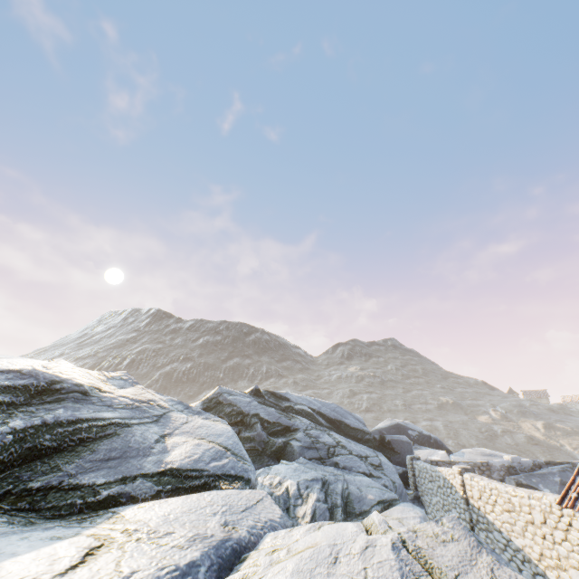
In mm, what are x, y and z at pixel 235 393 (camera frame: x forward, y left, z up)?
(18500, 3440, -6620)

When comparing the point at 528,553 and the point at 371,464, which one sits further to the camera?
the point at 371,464

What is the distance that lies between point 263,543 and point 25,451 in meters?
5.77

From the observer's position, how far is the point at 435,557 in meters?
3.48

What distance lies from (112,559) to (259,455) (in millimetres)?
12801

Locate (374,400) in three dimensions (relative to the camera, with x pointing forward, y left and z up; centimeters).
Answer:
(6975, -2038, -2670)

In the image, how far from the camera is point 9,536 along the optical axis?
4.28 metres

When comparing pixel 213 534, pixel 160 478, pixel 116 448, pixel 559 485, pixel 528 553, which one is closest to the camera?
pixel 213 534

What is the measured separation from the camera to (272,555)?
13.4 feet

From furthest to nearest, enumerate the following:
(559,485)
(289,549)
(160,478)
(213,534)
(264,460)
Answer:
(559,485) > (264,460) > (160,478) > (213,534) > (289,549)

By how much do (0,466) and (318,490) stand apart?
8.53 meters

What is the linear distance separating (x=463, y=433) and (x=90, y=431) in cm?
6036

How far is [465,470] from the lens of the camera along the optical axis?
40.4 ft

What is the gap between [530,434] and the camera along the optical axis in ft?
176

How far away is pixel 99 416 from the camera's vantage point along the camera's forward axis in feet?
28.0

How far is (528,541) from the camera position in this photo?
8820 mm

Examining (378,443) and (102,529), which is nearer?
(102,529)

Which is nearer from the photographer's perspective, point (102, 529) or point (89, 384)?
point (102, 529)

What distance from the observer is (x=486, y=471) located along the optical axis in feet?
58.3

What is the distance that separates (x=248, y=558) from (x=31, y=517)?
162 inches

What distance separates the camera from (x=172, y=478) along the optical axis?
705 centimetres

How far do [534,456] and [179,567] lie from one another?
2453 inches

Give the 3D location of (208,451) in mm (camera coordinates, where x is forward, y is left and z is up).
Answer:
(8812, 2465, -4943)
